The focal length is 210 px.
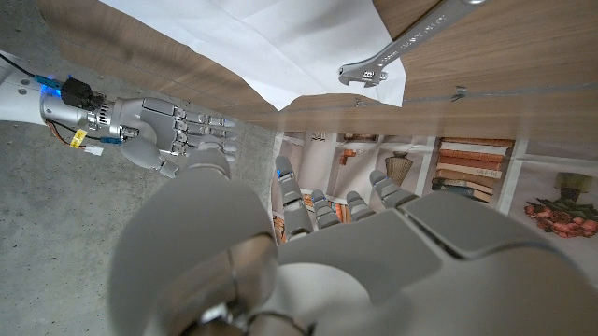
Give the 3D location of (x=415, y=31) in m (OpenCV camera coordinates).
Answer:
(0.115, -0.124, 0.198)

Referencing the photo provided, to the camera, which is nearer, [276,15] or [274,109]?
[276,15]

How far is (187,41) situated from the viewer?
30.9cm

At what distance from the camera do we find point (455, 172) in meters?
0.53

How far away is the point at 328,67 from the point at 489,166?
1.506 feet

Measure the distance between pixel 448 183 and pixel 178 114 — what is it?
2.116ft

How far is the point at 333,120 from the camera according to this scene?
23.91 inches

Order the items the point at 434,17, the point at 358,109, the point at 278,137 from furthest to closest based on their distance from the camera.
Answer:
the point at 278,137 > the point at 358,109 > the point at 434,17

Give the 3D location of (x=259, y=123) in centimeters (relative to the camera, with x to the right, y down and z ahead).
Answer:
(-15.7, -20.1, 92.2)

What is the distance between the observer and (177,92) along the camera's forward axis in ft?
2.18

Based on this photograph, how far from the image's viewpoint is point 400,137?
638 mm

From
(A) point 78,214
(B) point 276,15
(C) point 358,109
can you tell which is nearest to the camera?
(B) point 276,15

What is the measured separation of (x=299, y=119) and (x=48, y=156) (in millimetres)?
704

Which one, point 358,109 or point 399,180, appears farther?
point 399,180

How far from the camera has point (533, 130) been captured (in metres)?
0.38

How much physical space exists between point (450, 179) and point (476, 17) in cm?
46.1

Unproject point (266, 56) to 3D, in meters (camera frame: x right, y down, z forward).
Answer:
(-0.042, -0.161, 0.313)

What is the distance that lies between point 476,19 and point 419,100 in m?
0.19

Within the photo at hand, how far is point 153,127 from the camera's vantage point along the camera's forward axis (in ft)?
1.20

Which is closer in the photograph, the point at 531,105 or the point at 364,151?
the point at 531,105

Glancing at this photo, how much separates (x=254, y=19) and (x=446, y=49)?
210 millimetres

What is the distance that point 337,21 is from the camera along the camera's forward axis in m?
0.21

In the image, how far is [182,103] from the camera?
0.77m
